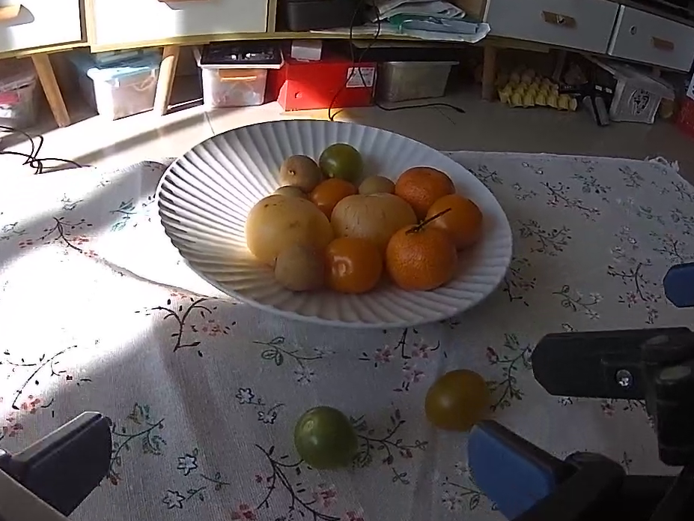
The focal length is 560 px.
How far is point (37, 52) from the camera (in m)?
0.975
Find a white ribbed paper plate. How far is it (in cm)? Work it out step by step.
Location: (209, 190)
Endpoints: (158, 204), (512, 242)
Size in pixels = √((512 - 158)² + (242 - 204)²) = 356 px
Physical size ≈ 20.2 cm
Distance from the camera = focal length × physical size / size in pixels = 560 × 20.2 / 356 = 31.8 cm
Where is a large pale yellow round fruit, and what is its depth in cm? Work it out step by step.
Location: (284, 221)
Endpoints: (246, 238), (322, 213)
Size in pixels = √((322 - 246)² + (238 - 213)²) = 80 px
Physical size ≈ 4.3 cm
Distance from the camera = focal length × physical size / size in pixels = 560 × 4.3 / 80 = 30.1 cm
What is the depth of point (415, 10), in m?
1.140
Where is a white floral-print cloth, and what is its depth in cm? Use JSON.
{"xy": [13, 312], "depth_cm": 27.9}
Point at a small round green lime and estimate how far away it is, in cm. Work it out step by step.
Location: (326, 437)
Endpoints: (294, 437), (357, 437)
Size in pixels = 357 - 294 = 63 px
Physical size ≈ 2.6 cm
Distance from the camera = focal length × physical size / size in pixels = 560 × 2.6 / 63 = 23.1 cm
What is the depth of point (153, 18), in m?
1.004
